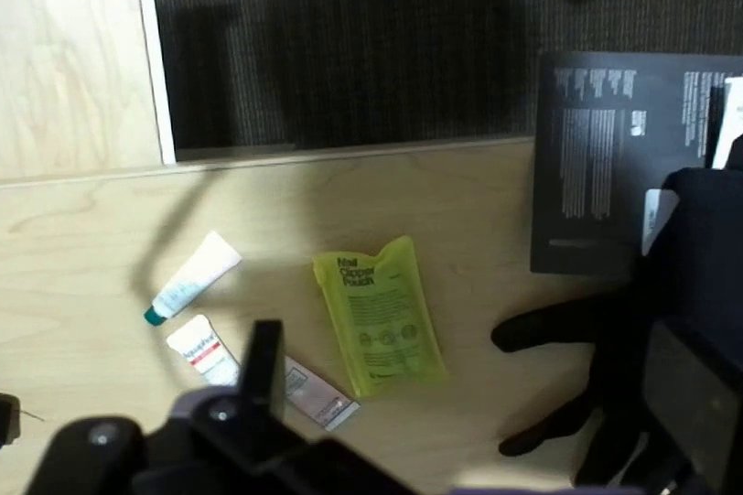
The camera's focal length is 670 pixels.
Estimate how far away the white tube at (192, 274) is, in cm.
43.2
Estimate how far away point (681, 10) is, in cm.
109.1
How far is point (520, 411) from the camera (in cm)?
44.6
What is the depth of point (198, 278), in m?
0.409
